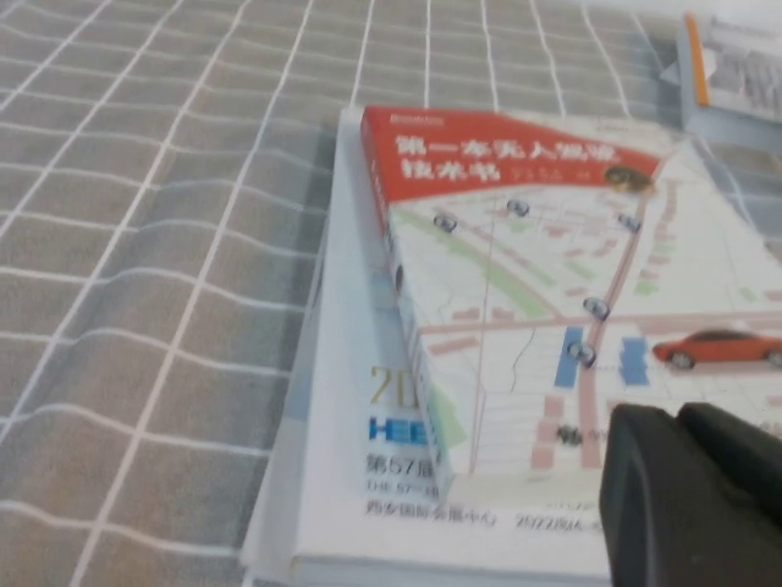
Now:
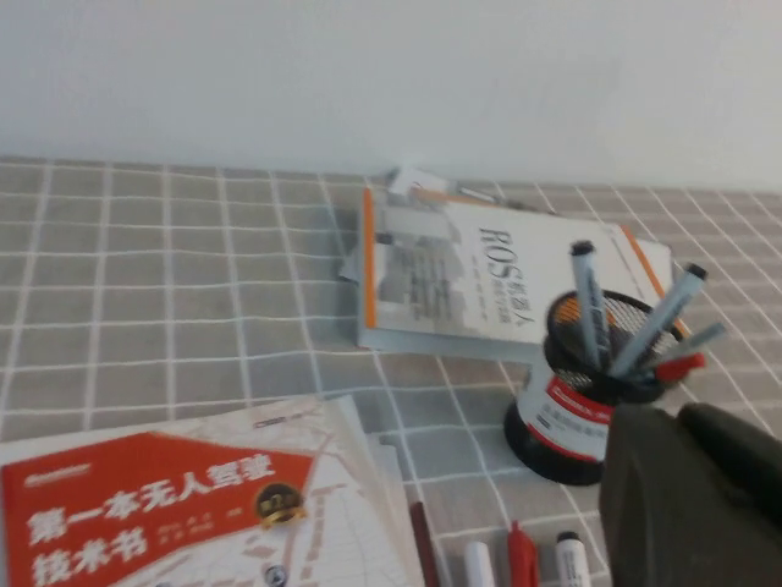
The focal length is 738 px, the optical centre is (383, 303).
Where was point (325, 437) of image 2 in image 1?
[671, 149]
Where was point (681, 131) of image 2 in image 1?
out of view
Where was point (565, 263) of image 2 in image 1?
out of view
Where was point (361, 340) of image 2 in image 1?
[687, 125]
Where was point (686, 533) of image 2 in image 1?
on the gripper
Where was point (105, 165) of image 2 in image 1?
out of view
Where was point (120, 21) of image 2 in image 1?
out of view
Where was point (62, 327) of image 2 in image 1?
[398, 67]
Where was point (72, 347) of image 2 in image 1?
[407, 80]
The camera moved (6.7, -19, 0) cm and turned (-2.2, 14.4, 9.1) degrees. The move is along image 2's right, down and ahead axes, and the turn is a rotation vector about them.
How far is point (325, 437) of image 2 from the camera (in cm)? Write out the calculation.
Same point in image 1: (671, 149)
Lens distortion: small
Without the rotation = (671, 149) rotated by (2.2, -14.4, -9.1) degrees = (447, 102)
Parallax in y = 102 - 437 = -335 px
Pixels from centre = 102 - 303 = -201 px
Depth = (focal length * move down - pixels from centre * move ahead) / parallax = (738 * (-19) - (-201) * 0) / (-335) = (-14022 - 0) / (-335) = -14022 / (-335) = 41.9 cm
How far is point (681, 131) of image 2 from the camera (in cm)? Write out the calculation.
Same point in image 1: out of view, so can't triangulate
Depth ~ 80.0 cm
